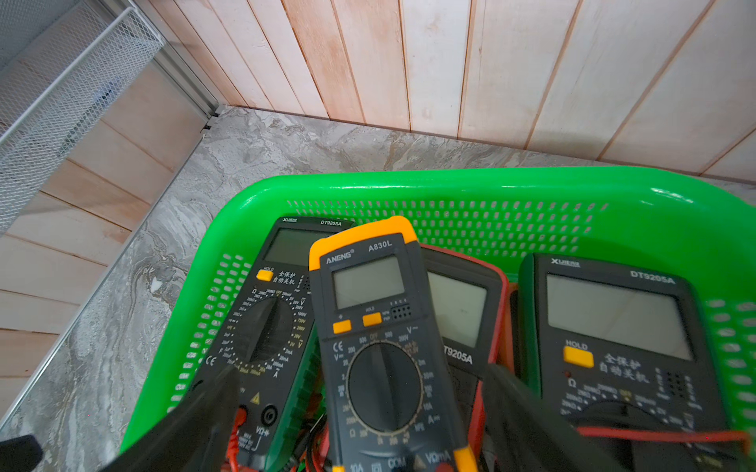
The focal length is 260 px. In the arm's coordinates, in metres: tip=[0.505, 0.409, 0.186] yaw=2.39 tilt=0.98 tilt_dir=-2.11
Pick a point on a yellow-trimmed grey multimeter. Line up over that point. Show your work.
Yellow-trimmed grey multimeter: pixel (395, 421)
Going straight down, the gripper lands at: (385, 383)
Error right in the image ≈ 0.004 m
Error up in the image ≈ -0.014 m
Image right, in the arm's axes = (cos(yaw), sin(yaw)) = (cos(2.39), sin(2.39)) = (-0.731, 0.683)
Image up, in the arm's axes = (-sin(yaw), cos(yaw)) = (-0.683, -0.731)
Move = error right × image right + error up × image up = 0.004 × (-0.731, 0.683) + (-0.014) × (-0.683, -0.731) = (0.007, 0.013) m
New position = tip + move = (0.505, 0.409) + (0.007, 0.013) = (0.512, 0.422) m
Distance to move = √(0.007² + 0.013²) = 0.015 m
Already lined up (within 0.02 m)? 0.015 < 0.02, so yes
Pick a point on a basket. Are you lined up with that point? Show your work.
Basket: pixel (652, 218)
Going straight down, the gripper lands at: (385, 383)
Error right in the image ≈ 0.160 m
Error up in the image ≈ 0.087 m
Image right, in the arm's axes = (cos(yaw), sin(yaw)) = (cos(2.39), sin(2.39)) = (-0.731, 0.683)
Image up, in the arm's axes = (-sin(yaw), cos(yaw)) = (-0.683, -0.731)
Move = error right × image right + error up × image up = 0.160 × (-0.731, 0.683) + 0.087 × (-0.683, -0.731) = (-0.176, 0.046) m
New position = tip + move = (0.505, 0.409) + (-0.176, 0.046) = (0.329, 0.455) m
Distance to move = √((-0.176)² + 0.046²) = 0.182 m
Lined up (within 0.02 m)? 0.182 ≥ 0.02, so no
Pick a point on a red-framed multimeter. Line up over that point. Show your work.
Red-framed multimeter: pixel (468, 284)
Going straight down, the gripper lands at: (385, 383)
Error right in the image ≈ 0.047 m
Error up in the image ≈ 0.054 m
Image right, in the arm's axes = (cos(yaw), sin(yaw)) = (cos(2.39), sin(2.39)) = (-0.731, 0.683)
Image up, in the arm's axes = (-sin(yaw), cos(yaw)) = (-0.683, -0.731)
Move = error right × image right + error up × image up = 0.047 × (-0.731, 0.683) + 0.054 × (-0.683, -0.731) = (-0.071, -0.007) m
New position = tip + move = (0.505, 0.409) + (-0.071, -0.007) = (0.434, 0.402) m
Distance to move = √((-0.071)² + (-0.007)²) = 0.071 m
Already lined up (within 0.02 m)? 0.071 ≥ 0.02, so no
